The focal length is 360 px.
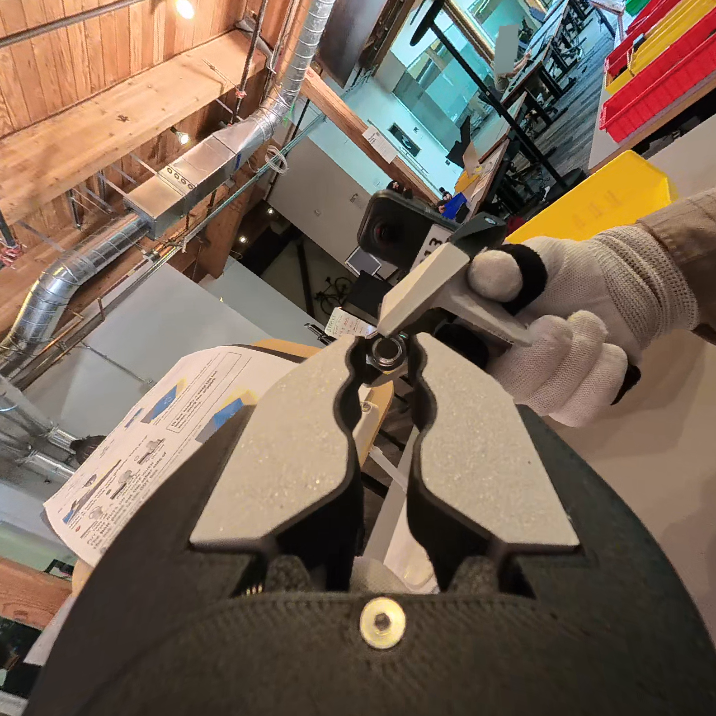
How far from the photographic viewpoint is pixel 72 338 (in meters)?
3.731

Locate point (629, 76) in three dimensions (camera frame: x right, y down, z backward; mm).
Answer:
(1209, -1244, -1569)

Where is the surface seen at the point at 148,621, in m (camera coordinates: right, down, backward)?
(-0.030, 0.038, -0.054)

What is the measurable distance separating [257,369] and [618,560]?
466 millimetres

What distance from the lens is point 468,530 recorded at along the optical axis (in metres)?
0.062

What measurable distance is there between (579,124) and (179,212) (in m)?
4.563

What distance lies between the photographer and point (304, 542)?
66 mm

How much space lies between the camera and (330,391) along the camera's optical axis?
9.9cm

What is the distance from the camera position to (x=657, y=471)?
0.895 feet

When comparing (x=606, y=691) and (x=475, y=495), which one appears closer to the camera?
(x=606, y=691)

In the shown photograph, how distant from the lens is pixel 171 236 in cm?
434.8

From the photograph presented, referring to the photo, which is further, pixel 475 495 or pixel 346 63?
pixel 346 63

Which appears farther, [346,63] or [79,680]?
[346,63]

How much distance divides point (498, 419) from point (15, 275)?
4533mm

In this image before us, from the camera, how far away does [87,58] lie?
2.738 meters

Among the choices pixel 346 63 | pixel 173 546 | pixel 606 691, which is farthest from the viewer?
pixel 346 63

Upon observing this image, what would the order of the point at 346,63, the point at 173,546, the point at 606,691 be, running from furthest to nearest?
the point at 346,63
the point at 173,546
the point at 606,691

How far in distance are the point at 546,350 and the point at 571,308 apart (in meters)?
0.044

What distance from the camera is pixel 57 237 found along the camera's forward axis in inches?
143.95

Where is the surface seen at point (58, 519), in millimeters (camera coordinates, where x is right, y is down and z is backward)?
(-346, 190, -447)

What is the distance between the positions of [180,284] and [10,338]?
2095 mm

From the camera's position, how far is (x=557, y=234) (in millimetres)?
517

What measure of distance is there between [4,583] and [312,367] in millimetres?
2692
